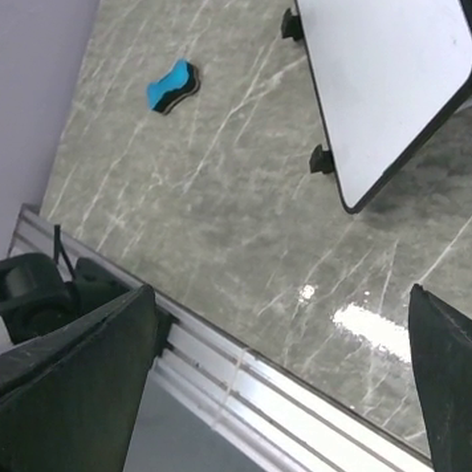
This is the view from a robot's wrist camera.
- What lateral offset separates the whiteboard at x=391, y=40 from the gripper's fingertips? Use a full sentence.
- Measured sideways from the fingers, the position of the whiteboard is 0.064 m right.
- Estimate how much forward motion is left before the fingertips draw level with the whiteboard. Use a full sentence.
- For the fingertips to be even with the whiteboard, the arm must advance 0.231 m.
